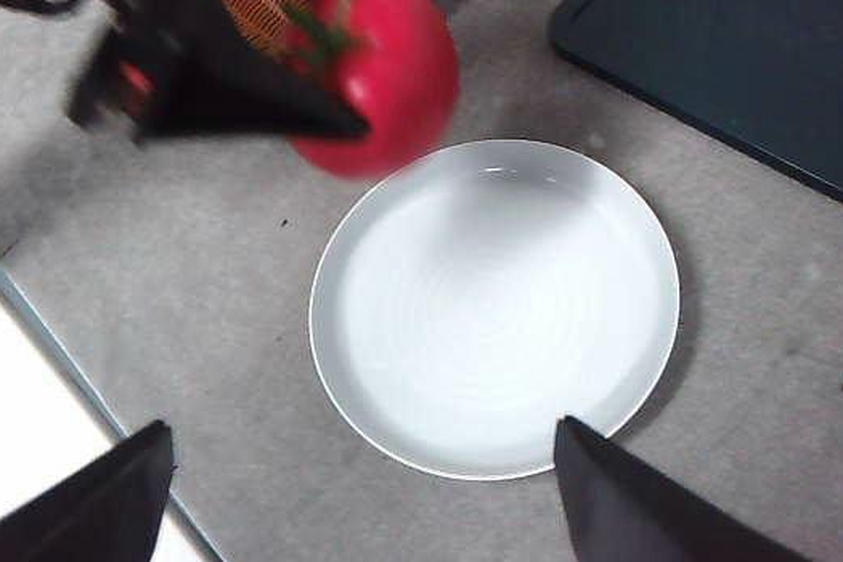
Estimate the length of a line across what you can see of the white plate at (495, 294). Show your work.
Real size ≈ 18.6 cm
Edges: (331, 398), (655, 219)
Size in pixels = √((655 − 331)² + (398 − 219)²) = 370 px
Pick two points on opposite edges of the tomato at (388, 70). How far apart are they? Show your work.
Real size ≈ 5.1 cm
Edges: (315, 74), (456, 67)
Size in pixels = √((456 − 315)² + (74 − 67)²) = 141 px
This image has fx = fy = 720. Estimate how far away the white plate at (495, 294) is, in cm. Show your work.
Distance = focal length × real size / size in pixels = 720 × 18.6 / 370 = 36.2 cm
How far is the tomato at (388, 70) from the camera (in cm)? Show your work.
Distance = focal length × real size / size in pixels = 720 × 5.1 / 141 = 26.0 cm
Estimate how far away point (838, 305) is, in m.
0.329
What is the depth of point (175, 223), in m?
0.479
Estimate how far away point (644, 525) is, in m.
0.089
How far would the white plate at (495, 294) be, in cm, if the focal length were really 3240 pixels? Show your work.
Distance = focal length × real size / size in pixels = 3240 × 18.6 / 370 = 162.9 cm
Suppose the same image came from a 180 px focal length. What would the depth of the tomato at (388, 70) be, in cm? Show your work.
Distance = focal length × real size / size in pixels = 180 × 5.1 / 141 = 6.5 cm
